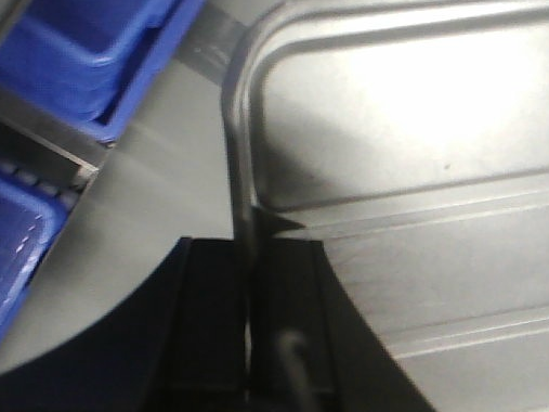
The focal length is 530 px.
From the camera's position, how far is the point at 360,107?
0.130m

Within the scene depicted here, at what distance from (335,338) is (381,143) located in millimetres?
67

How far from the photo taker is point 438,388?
0.560 ft

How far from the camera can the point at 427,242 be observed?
0.149 metres

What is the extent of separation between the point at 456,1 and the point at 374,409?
93mm

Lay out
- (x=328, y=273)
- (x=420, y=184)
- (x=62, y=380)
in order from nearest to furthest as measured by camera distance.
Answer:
1. (x=62, y=380)
2. (x=328, y=273)
3. (x=420, y=184)

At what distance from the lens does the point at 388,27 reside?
120mm

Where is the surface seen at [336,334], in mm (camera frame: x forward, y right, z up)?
(82, 9, -19)

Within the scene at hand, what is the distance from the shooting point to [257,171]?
12.6 centimetres

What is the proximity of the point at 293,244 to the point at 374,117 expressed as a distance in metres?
0.043

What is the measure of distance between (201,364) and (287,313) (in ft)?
0.054

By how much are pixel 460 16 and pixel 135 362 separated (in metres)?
0.102

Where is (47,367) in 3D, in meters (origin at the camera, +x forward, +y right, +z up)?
(0.066, -0.028, -0.020)

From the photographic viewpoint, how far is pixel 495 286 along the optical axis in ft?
0.524

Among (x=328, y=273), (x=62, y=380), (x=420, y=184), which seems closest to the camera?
(x=62, y=380)

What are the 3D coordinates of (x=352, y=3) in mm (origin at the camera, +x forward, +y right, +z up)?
(114, 17, 43)

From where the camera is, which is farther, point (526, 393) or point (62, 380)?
point (526, 393)

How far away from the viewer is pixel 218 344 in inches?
3.20

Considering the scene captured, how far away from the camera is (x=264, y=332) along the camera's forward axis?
8.6 centimetres

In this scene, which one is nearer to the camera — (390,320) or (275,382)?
(275,382)

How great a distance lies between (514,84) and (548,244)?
4.8 centimetres

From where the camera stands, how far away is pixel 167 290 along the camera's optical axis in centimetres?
9.1

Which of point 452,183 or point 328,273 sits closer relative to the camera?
point 328,273
